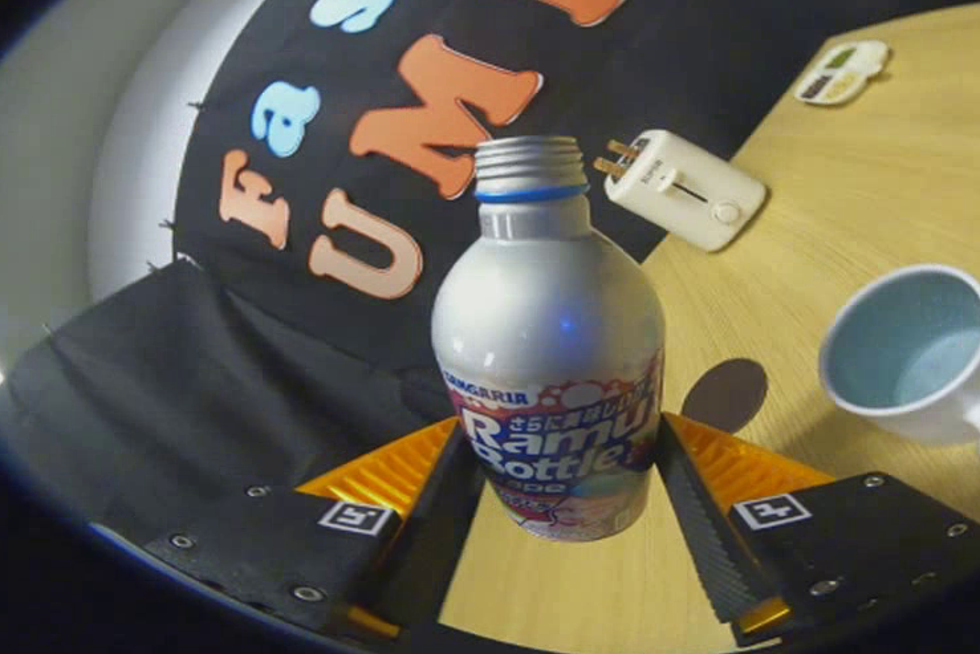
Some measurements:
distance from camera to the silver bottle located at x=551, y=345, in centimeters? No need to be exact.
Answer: Somewhere near 10 cm.
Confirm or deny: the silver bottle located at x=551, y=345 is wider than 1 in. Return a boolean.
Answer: True
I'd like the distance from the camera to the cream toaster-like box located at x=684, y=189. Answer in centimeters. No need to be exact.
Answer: Depth: 50 cm.
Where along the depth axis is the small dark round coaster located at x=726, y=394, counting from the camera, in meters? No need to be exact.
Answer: I'd say 0.35 m.
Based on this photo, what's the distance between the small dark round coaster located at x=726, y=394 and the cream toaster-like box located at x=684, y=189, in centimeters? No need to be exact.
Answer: The distance is about 28 cm.
